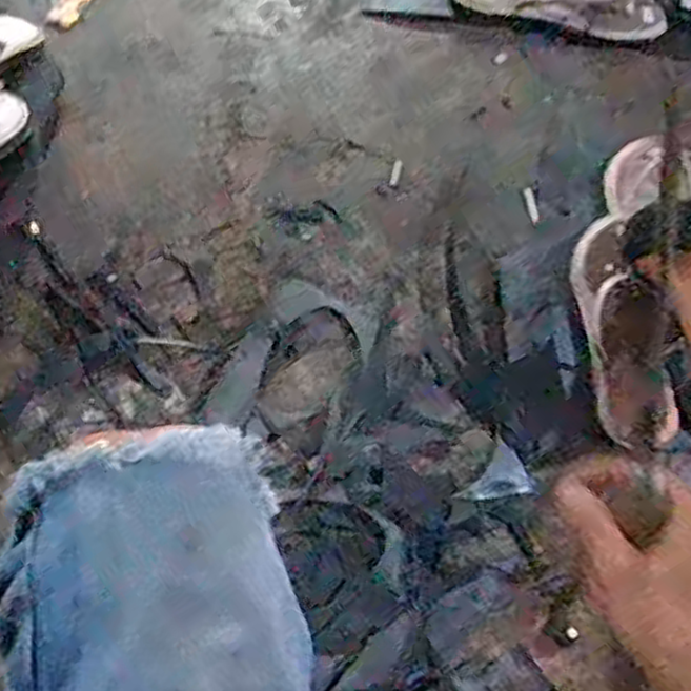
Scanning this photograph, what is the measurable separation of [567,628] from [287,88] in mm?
637

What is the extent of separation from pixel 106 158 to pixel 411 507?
0.486 m

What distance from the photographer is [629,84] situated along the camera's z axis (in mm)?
1018

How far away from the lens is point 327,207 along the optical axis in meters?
0.854

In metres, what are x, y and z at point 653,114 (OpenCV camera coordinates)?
(0.329, -0.252, 0.963)

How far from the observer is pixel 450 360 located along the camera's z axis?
2.615ft

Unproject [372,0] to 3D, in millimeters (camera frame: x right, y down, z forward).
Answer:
(25, -415, 997)

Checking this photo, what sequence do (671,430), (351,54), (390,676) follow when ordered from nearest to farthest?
(390,676) < (671,430) < (351,54)

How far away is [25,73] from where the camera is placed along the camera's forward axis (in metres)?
0.847

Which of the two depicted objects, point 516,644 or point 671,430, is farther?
point 671,430

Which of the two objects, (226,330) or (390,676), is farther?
(226,330)

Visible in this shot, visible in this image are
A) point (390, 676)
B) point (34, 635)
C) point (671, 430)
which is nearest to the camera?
point (34, 635)

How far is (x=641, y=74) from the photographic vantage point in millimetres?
1010

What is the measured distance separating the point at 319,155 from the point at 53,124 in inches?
11.60

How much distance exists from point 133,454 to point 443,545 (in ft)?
1.502

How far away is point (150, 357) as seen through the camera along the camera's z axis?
759 mm

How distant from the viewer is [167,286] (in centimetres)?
79.3

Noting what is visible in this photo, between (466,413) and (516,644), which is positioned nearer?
(516,644)

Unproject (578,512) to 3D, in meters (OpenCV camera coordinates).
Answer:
(0.133, 0.100, 0.488)

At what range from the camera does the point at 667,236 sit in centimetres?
79.9

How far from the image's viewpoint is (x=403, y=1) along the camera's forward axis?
997 mm

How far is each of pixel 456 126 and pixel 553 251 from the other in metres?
0.203

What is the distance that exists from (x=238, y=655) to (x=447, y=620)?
413 millimetres
